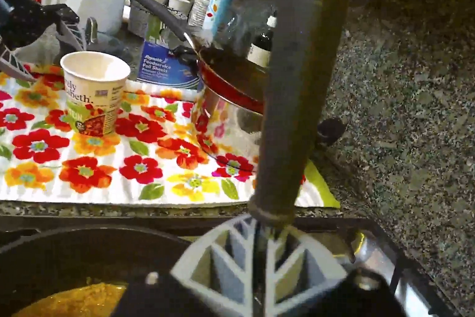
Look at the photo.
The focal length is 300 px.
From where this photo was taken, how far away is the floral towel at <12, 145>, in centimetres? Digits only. 32.8
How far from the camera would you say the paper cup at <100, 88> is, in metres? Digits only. 0.367
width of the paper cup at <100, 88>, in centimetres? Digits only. 7.1
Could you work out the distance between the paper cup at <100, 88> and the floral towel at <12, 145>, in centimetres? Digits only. 12.8
